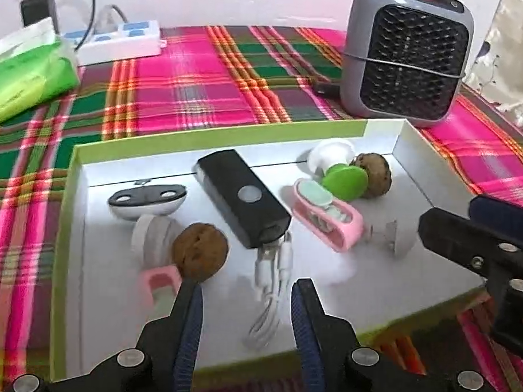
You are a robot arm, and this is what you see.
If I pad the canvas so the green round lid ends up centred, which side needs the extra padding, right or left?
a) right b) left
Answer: a)
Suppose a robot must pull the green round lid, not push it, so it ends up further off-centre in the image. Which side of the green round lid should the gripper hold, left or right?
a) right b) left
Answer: a)
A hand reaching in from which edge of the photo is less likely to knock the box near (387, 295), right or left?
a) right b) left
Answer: b)
